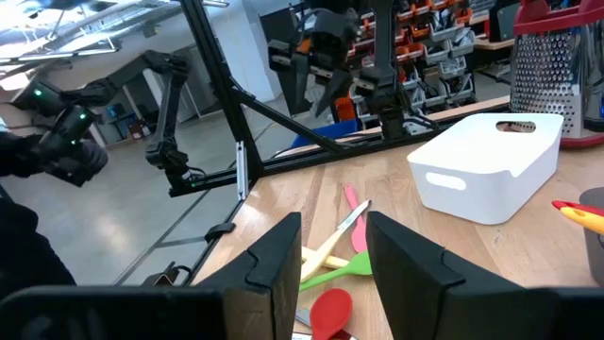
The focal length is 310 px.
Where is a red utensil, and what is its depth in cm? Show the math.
Position in the image: (332, 307)
Endpoints: (310, 314), (350, 314)
Size in pixels = 350 − 310 = 40 px
True size ≈ 4.3 cm
Distance = focal length × true size / size in pixels = 310 × 4.3 / 40 = 33.3 cm
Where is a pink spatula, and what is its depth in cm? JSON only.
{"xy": [357, 236], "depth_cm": 45.1}
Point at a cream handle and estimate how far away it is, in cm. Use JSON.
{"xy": [311, 265], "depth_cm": 39.0}
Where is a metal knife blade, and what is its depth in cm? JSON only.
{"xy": [341, 227], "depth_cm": 47.4}
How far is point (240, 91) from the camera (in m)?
0.715
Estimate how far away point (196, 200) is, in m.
3.148
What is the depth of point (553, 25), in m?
0.438
